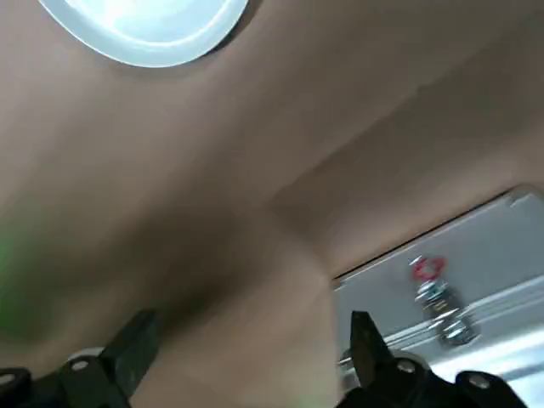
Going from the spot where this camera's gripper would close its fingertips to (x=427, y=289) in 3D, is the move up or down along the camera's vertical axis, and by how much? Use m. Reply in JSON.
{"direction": "down", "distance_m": 0.032}

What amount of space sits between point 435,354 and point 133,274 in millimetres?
386

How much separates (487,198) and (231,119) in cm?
28.8

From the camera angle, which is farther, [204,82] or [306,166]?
[306,166]

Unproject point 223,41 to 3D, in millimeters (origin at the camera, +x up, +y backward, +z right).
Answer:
(143, -280, -43)

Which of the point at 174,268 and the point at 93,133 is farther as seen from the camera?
the point at 174,268

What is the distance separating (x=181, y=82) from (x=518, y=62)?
29.5cm

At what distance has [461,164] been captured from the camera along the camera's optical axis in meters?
0.337

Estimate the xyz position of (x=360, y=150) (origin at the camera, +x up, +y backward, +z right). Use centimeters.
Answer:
(5.9, -33.4, 8.8)

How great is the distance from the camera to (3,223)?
0.415 m

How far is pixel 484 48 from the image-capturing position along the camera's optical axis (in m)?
0.274

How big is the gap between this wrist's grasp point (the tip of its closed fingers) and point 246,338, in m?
0.414

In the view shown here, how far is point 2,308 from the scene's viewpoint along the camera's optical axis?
51.9cm

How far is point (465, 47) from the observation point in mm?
275

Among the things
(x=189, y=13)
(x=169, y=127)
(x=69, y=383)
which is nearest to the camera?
(x=69, y=383)

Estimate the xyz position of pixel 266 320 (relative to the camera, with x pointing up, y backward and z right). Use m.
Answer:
(-0.171, -0.505, -0.011)

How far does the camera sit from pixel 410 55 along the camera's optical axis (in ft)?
0.920

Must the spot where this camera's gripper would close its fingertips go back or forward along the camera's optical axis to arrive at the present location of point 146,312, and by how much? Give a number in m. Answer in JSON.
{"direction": "back", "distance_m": 0.021}

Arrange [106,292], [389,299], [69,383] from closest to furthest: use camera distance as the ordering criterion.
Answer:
[69,383] < [389,299] < [106,292]

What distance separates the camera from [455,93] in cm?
29.7

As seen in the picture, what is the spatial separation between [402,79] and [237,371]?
21.47 inches

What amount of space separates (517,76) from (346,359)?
1.051ft

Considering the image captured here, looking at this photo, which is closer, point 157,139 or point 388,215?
point 157,139

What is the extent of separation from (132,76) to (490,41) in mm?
312

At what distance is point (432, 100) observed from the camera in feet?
0.989

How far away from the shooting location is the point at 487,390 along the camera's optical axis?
8.5cm

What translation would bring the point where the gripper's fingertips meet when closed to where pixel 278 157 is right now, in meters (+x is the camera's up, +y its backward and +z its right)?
(0.104, -0.187, 0.013)
